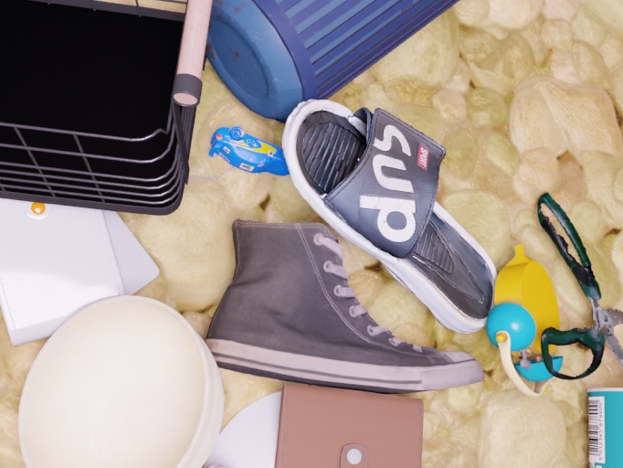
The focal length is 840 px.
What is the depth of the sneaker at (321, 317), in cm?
67.6
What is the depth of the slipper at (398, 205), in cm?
66.7
